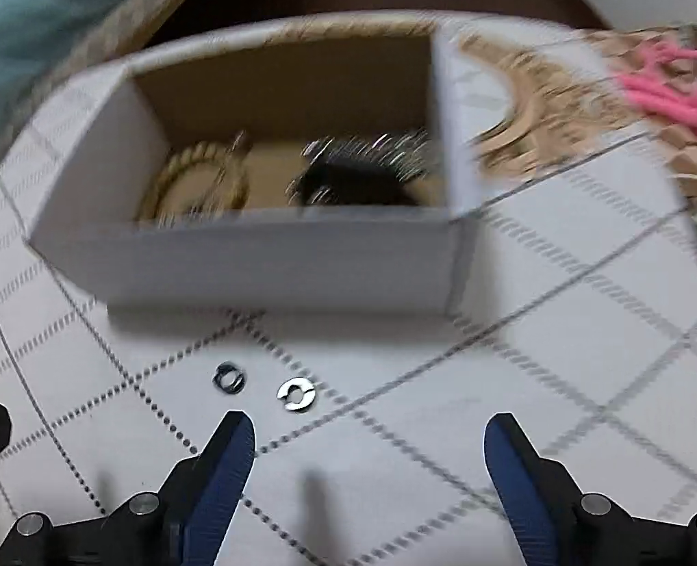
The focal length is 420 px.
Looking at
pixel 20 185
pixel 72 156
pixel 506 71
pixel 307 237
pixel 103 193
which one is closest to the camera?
pixel 307 237

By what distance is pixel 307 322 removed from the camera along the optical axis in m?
0.184

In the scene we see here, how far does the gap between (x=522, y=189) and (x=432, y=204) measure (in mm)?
51

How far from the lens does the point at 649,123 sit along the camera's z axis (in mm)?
530

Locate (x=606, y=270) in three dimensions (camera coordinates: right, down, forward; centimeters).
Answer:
(12.5, -0.8, 17.8)

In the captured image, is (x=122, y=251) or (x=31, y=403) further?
(x=31, y=403)

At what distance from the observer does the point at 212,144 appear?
24.8 cm

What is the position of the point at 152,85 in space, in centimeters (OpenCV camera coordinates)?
(-11.4, -11.6, 20.7)

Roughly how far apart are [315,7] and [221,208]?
55.09 inches

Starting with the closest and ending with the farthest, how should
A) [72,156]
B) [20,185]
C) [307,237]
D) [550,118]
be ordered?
1. [307,237]
2. [72,156]
3. [550,118]
4. [20,185]

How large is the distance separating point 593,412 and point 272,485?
5.31 inches

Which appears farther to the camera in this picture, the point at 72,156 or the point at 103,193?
the point at 103,193

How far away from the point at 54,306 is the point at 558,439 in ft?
0.902

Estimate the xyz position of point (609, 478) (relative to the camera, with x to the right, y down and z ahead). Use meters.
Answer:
(0.105, 0.078, 0.133)

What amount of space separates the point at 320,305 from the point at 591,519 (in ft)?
0.437

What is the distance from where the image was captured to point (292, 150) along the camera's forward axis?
235 millimetres

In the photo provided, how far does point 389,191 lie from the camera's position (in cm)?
18.5

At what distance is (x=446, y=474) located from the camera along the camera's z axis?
14.6 cm

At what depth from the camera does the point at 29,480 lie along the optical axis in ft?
0.527

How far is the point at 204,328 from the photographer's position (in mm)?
190

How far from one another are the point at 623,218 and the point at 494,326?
102mm

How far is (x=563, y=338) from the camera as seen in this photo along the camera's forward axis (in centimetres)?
16.5

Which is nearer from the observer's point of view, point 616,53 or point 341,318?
point 341,318
